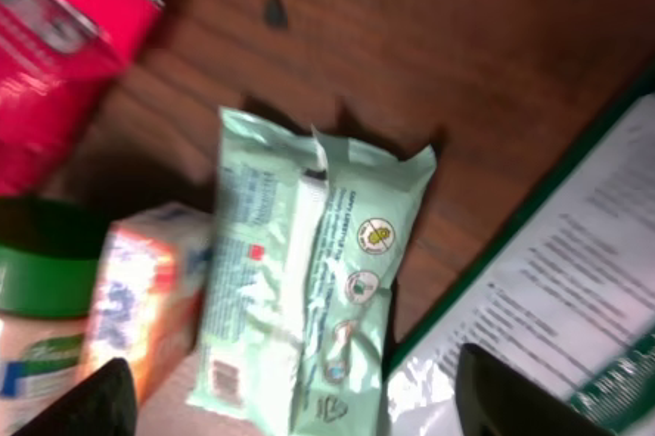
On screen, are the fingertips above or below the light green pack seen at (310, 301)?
below
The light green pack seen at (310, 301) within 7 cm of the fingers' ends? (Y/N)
N
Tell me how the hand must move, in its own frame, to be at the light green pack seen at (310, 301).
right 1.0 cm, down 3.2 cm and forward 7.8 cm
